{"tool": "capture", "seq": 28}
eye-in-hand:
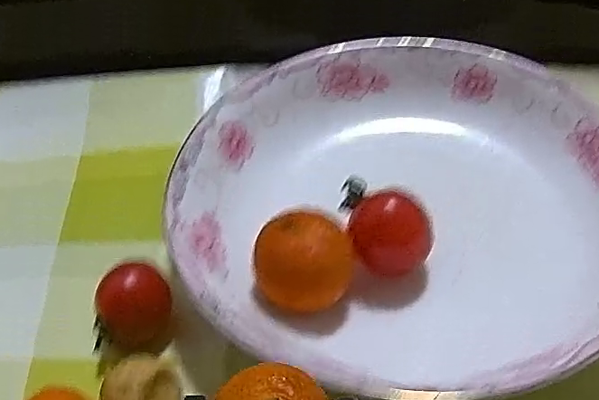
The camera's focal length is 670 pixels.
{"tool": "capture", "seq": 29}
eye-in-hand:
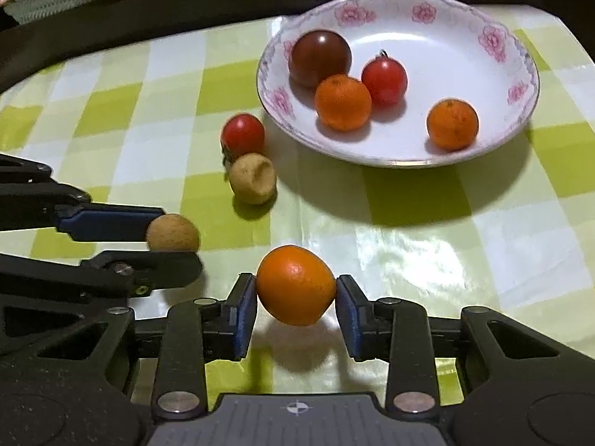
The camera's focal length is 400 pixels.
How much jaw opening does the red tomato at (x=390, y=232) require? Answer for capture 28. 0.029m.
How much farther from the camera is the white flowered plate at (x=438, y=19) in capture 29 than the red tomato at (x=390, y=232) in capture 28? 0.060m.
